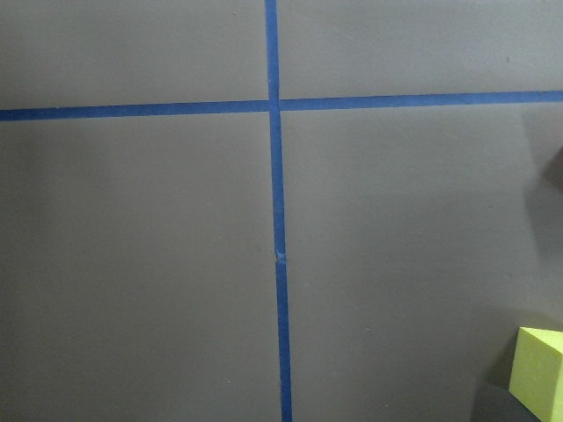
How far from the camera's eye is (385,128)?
1.185 ft

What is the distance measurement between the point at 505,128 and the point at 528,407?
241mm

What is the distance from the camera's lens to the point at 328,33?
0.355 m

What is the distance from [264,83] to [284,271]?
6.58 inches

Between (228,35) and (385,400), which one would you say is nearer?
(228,35)

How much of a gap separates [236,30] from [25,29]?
184mm

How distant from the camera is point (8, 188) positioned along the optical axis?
364mm

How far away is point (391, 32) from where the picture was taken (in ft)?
1.165

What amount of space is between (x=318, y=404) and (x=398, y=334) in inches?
3.90

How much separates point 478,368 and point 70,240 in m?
0.390

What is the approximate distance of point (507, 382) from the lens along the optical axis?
0.379m

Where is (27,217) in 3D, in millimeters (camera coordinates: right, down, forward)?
(-228, 4, 367)

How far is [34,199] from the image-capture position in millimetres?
365

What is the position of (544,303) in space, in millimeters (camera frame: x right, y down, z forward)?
(240, 83, 373)

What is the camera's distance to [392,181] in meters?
0.365

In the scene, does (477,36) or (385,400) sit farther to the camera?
(385,400)

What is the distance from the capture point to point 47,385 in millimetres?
378

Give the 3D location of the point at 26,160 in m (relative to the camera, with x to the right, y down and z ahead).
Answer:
(-0.227, -0.047, 0.363)

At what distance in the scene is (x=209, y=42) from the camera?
0.356 metres

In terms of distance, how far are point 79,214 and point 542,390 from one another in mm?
420
